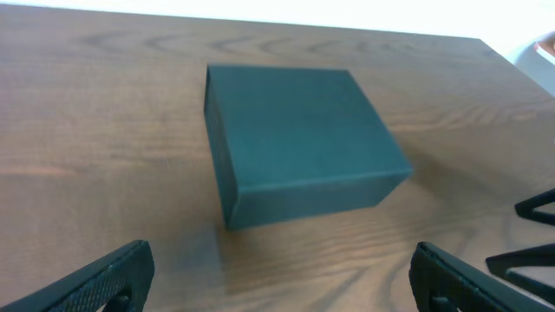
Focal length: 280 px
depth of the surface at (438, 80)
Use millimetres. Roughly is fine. 656 mm
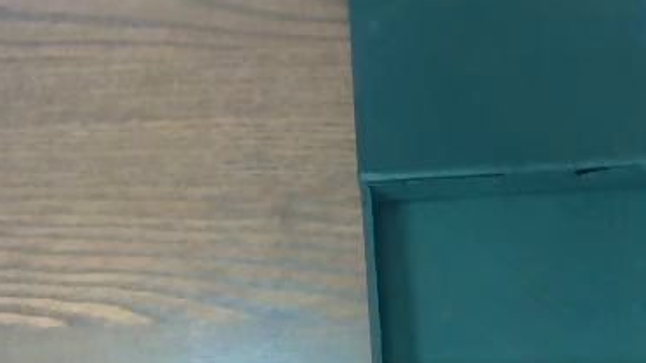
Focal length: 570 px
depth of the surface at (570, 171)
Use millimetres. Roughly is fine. 309 mm
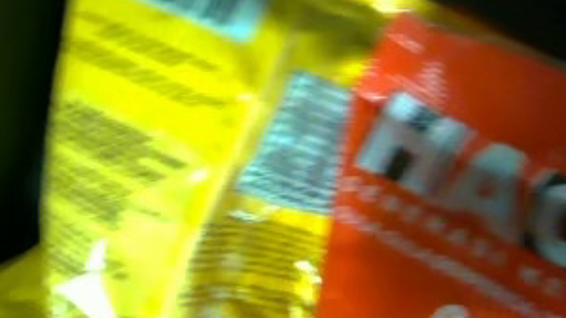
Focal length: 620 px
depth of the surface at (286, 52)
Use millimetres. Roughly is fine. 135 mm
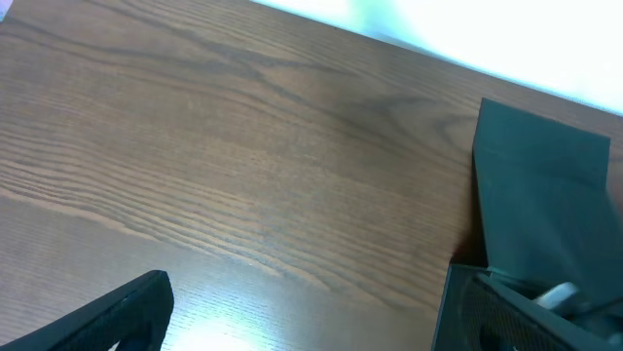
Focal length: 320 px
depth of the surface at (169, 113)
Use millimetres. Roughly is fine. 415 mm
